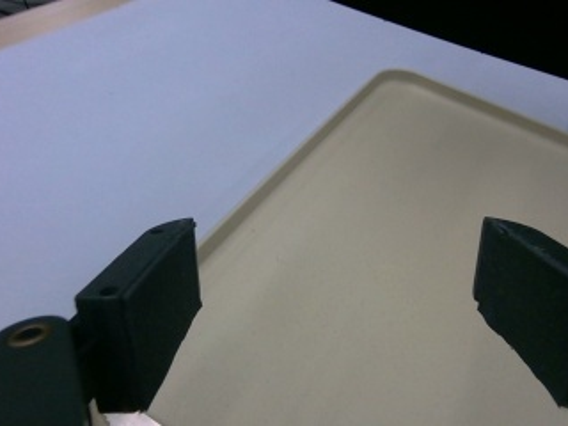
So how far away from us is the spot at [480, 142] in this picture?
331 mm
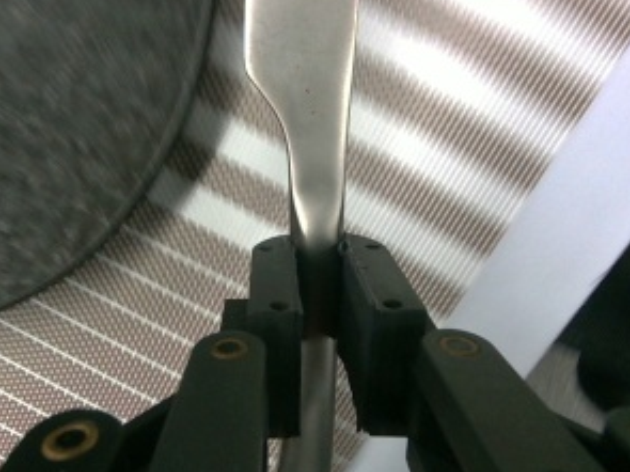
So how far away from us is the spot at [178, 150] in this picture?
147 mm
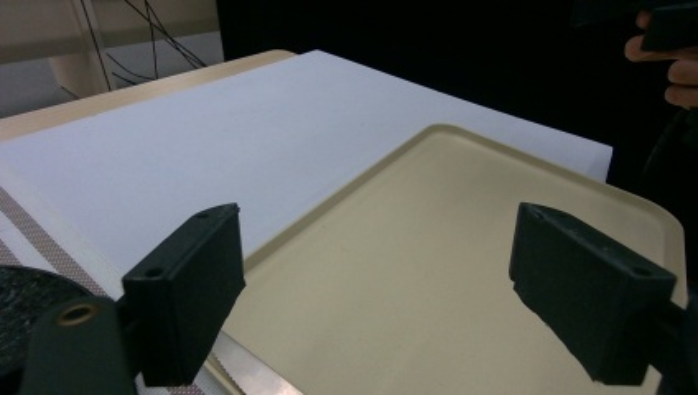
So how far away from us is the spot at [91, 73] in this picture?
1253 mm
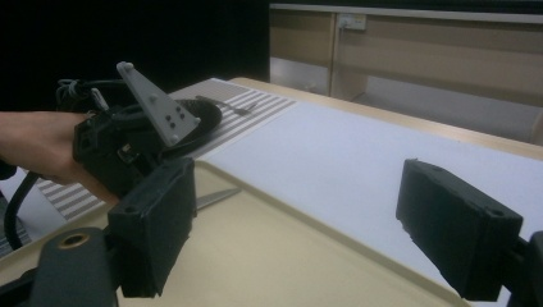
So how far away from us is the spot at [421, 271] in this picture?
258 mm
